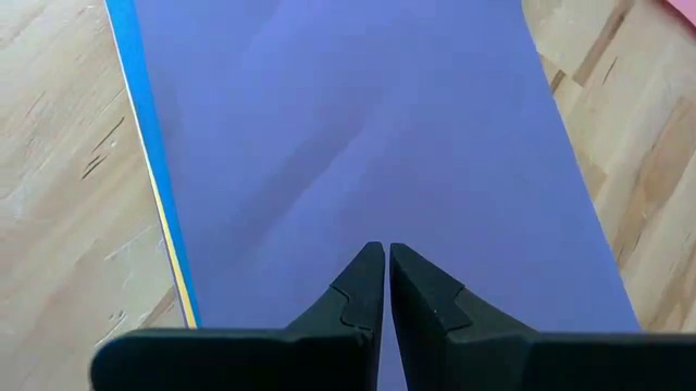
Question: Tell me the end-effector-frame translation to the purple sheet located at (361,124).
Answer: 0.4cm left; 2.6cm up; 10.8cm forward.

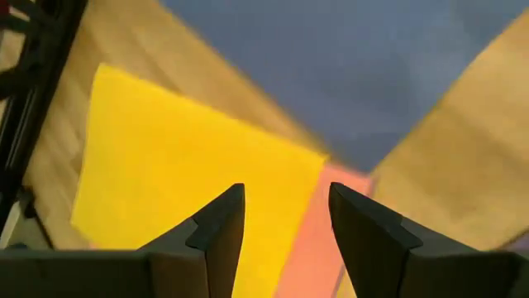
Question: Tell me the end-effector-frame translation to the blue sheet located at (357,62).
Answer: 5.3cm right; 4.7cm up; 10.0cm forward.

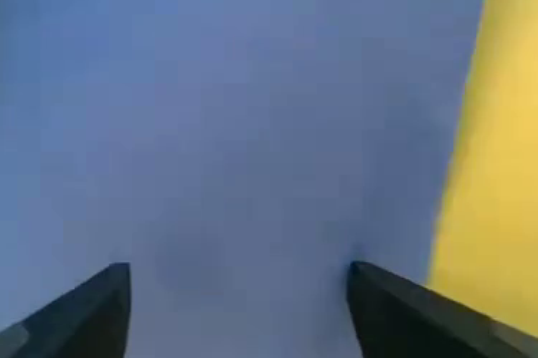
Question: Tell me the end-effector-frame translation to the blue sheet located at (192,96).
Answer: 1.4cm left; 3.6cm up; 5.5cm forward.

